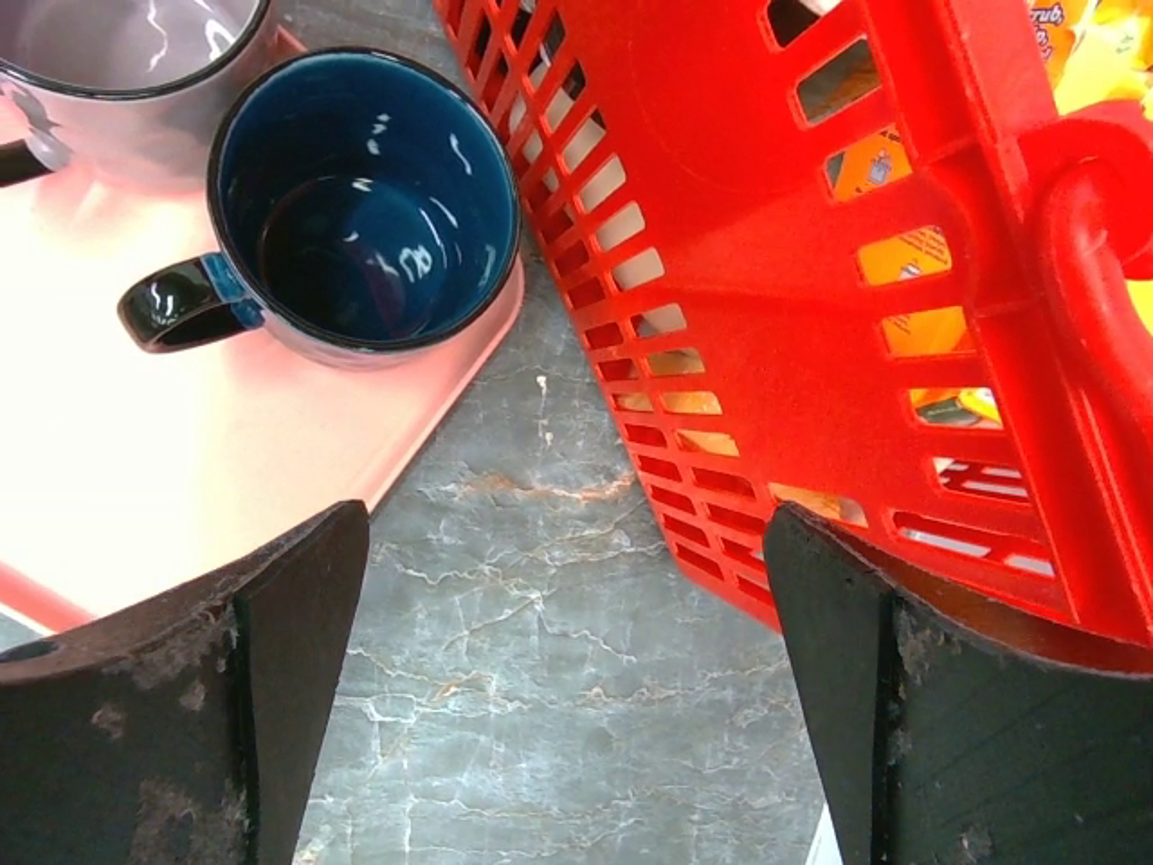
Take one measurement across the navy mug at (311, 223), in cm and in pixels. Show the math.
True span ~ 8.2 cm
Edges: (210, 165), (476, 317)
Apparent span = sqrt((476 - 210)**2 + (317 - 165)**2) = 306 px
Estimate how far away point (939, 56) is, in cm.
9.6
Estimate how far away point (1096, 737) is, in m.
0.056
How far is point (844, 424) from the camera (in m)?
0.168
